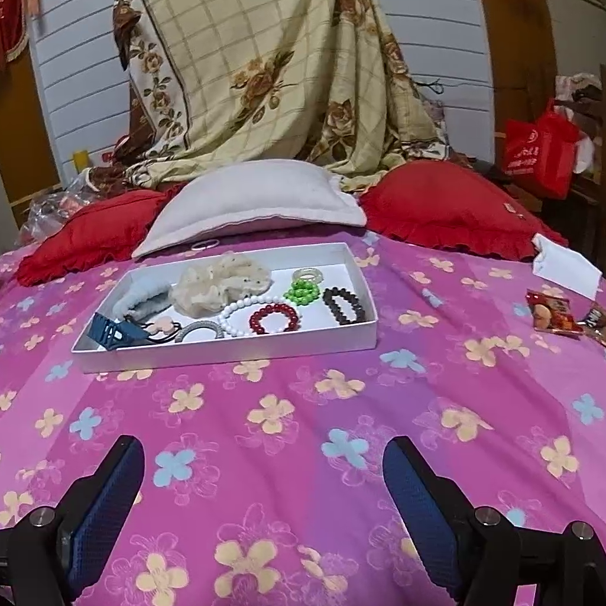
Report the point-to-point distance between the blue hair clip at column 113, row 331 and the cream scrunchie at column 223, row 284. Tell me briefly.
Somewhere around 0.149 meters.
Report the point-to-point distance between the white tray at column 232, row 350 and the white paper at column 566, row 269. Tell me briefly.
Somewhere around 0.504 meters.
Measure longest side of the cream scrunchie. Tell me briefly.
That's around 0.130 meters.
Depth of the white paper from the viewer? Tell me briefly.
Roughly 0.394 meters.
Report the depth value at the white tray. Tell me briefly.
I'd say 0.361 meters.
